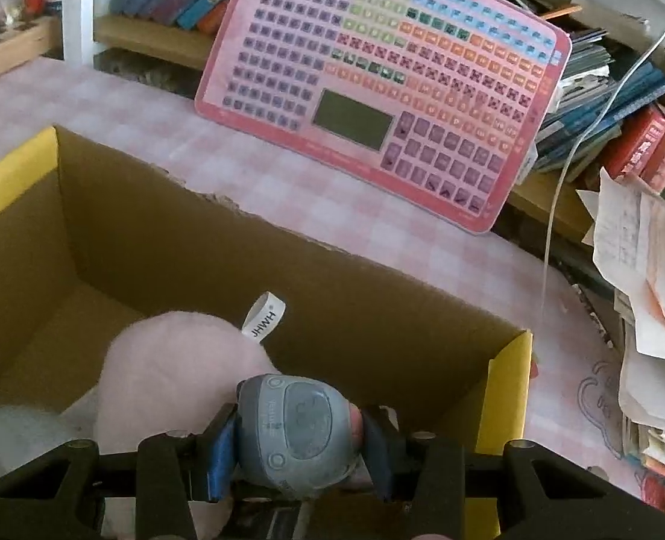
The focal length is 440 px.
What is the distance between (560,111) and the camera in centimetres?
39.4

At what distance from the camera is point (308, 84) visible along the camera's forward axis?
39.4 centimetres

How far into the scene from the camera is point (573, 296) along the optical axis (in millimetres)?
392

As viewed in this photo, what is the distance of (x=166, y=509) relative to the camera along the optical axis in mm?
60

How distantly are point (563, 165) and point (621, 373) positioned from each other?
23.6 cm

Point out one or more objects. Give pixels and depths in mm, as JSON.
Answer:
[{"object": "grey timer", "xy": [295, 431], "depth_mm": 120}]

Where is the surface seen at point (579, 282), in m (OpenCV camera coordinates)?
(0.249, 0.008, 0.407)

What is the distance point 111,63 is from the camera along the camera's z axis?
0.484m

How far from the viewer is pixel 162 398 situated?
0.490 ft

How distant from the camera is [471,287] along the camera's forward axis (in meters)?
0.356

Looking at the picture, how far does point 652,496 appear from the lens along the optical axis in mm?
261

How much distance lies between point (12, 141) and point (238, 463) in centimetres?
39.6

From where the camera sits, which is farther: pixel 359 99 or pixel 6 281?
pixel 359 99

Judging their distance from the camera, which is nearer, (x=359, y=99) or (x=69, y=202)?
(x=69, y=202)

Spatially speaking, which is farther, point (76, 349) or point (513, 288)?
point (513, 288)

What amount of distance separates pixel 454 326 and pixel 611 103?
36.7cm

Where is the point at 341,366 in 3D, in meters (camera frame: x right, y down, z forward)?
(0.005, 0.046, 0.211)

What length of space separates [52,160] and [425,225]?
30.2 centimetres
